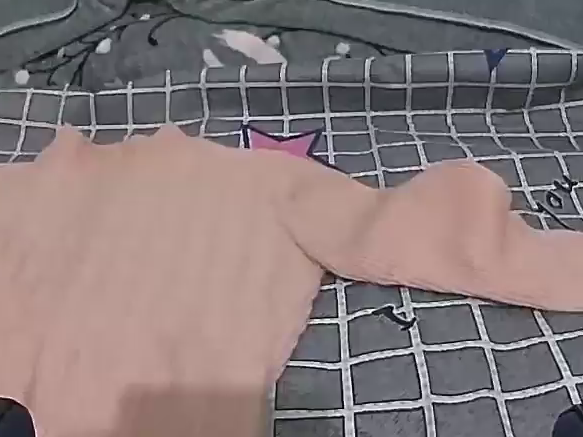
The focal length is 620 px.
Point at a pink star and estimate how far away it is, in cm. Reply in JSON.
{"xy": [301, 147], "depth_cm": 58.7}
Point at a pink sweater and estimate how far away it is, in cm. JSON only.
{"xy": [134, 291], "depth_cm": 40.4}
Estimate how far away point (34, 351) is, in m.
0.355
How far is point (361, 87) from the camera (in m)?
0.610
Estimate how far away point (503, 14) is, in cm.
60.5
